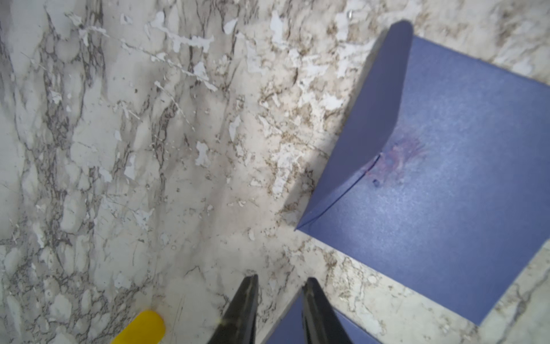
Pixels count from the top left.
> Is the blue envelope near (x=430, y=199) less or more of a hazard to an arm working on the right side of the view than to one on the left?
more
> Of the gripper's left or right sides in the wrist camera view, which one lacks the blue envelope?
left
